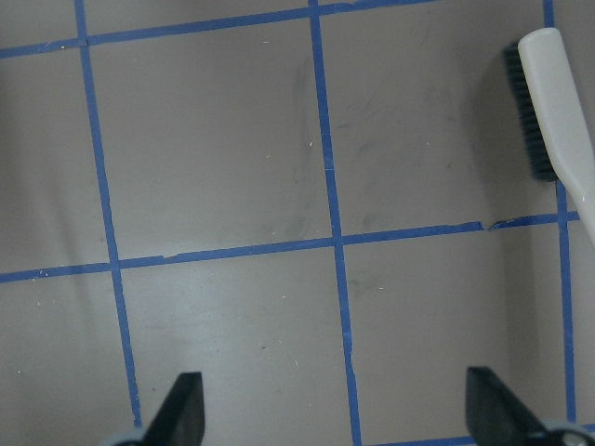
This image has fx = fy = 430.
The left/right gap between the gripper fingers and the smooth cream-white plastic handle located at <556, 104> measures 22.3 centimetres right.
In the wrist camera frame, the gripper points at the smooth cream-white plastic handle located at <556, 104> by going up.
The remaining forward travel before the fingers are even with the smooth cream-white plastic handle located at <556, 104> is 25.5 centimetres.
